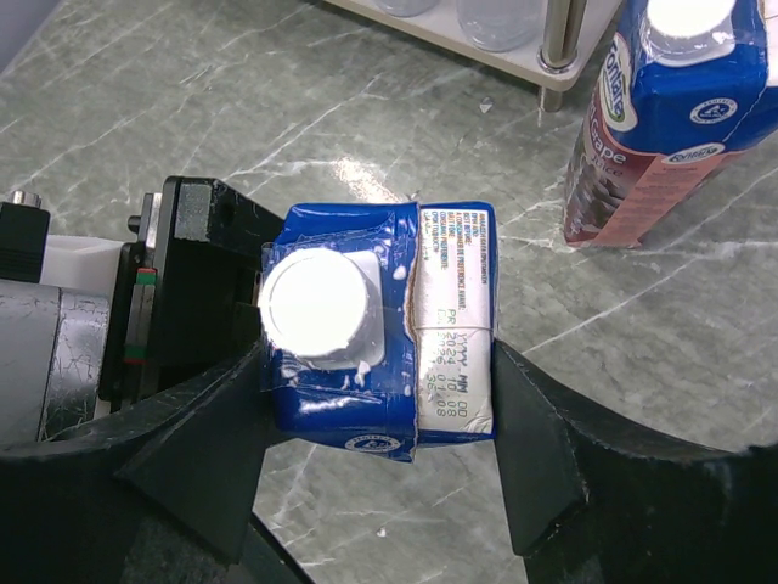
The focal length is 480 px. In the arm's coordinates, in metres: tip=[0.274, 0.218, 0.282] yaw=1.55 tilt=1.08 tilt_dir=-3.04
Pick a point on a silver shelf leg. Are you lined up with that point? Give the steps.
Silver shelf leg: at (557, 31)
Going straight down, the gripper lands at: (380, 348)
Gap right in the image ≈ 0.079 m
Gap up in the image ≈ 0.225 m
Image right, in the arm's axes = (cos(yaw), sin(yaw)) = (cos(1.55), sin(1.55)) = (0.021, 1.000)
Image up, in the arm's axes = (-sin(yaw), cos(yaw)) = (-1.000, 0.021)
Move = gap right · image right + gap up · image up = 0.079 · (0.021, 1.000) + 0.225 · (-1.000, 0.021) = (-0.223, 0.084) m
Target = tip + move = (0.274, 0.218) + (-0.223, 0.084) = (0.051, 0.302) m
Distance to move = √((-0.223)² + 0.084²) = 0.238 m
Lined up (within 0.02 m)? 0.238 ≥ 0.02, so no
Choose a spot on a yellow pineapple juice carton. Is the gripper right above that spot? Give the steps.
Yellow pineapple juice carton: at (401, 316)
Going straight down, the gripper lands at: (380, 348)
Gap right in the image ≈ 0.011 m
Gap up in the image ≈ 0.007 m
Image right, in the arm's axes = (cos(yaw), sin(yaw)) = (cos(1.55), sin(1.55)) = (0.021, 1.000)
Image up, in the arm's axes = (-sin(yaw), cos(yaw)) = (-1.000, 0.021)
Move = gap right · image right + gap up · image up = 0.011 · (0.021, 1.000) + 0.007 · (-1.000, 0.021) = (-0.007, 0.011) m
Target = tip + move = (0.274, 0.218) + (-0.007, 0.011) = (0.267, 0.229) m
Distance to move = √((-0.007)² + 0.011²) = 0.013 m
Lined up (within 0.02 m)? 0.013 < 0.02, so yes
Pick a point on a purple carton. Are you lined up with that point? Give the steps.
Purple carton: at (663, 121)
Going straight down, the gripper lands at: (380, 348)
Gap right in the image ≈ 0.106 m
Gap up in the image ≈ 0.097 m
Image right, in the arm's axes = (cos(yaw), sin(yaw)) = (cos(1.55), sin(1.55)) = (0.021, 1.000)
Image up, in the arm's axes = (-sin(yaw), cos(yaw)) = (-1.000, 0.021)
Move = gap right · image right + gap up · image up = 0.106 · (0.021, 1.000) + 0.097 · (-1.000, 0.021) = (-0.095, 0.108) m
Target = tip + move = (0.274, 0.218) + (-0.095, 0.108) = (0.179, 0.326) m
Distance to move = √((-0.095)² + 0.108²) = 0.144 m
Lined up (within 0.02 m)? 0.144 ≥ 0.02, so no
